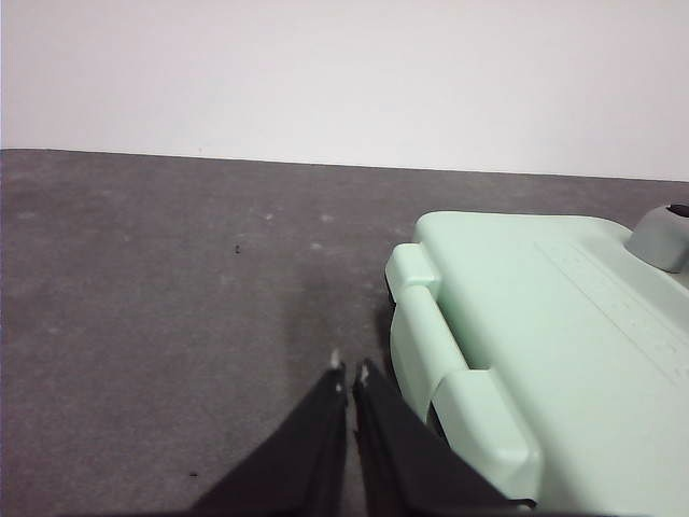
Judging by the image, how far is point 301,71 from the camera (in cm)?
65.4

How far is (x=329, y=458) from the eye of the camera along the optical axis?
0.086 metres

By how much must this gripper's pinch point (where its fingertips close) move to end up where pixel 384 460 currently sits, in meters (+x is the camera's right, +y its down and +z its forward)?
(0.005, 0.005, -0.055)

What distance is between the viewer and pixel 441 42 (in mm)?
663

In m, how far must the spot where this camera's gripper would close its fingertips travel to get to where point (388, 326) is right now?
0.244

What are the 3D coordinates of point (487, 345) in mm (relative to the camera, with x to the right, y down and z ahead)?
(63, 40, 229)

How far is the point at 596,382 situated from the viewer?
20.3 cm

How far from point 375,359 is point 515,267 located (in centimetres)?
11.4

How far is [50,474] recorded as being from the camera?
240mm

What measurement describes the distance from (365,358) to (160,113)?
48.9 cm

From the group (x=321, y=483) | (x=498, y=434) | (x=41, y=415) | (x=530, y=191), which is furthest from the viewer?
(x=530, y=191)

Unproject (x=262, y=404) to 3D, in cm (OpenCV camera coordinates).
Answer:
(-5.4, 8.7, 29.3)

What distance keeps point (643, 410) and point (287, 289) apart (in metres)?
0.275

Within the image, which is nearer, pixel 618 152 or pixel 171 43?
pixel 171 43

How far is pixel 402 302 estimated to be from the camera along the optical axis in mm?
283

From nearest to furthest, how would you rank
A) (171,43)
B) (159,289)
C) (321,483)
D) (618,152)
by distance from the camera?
(321,483) → (159,289) → (171,43) → (618,152)

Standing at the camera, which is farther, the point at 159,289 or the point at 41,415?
the point at 159,289

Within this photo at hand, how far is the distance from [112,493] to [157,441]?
3.4 centimetres

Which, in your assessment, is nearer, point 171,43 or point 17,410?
point 17,410

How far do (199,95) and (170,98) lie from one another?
0.038m

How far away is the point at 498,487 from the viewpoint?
17.6 centimetres

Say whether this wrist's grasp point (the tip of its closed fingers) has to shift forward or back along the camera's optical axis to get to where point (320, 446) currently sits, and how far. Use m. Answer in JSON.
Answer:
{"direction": "back", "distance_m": 0.052}

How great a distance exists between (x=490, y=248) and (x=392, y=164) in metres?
0.451

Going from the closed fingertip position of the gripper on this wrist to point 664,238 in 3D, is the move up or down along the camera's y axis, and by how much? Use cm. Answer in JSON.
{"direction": "up", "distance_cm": 3.9}

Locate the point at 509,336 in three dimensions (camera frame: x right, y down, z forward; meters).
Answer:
(0.073, 0.036, 0.229)

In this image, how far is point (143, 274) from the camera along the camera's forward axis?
1.334 ft

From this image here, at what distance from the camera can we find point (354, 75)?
2.191 ft
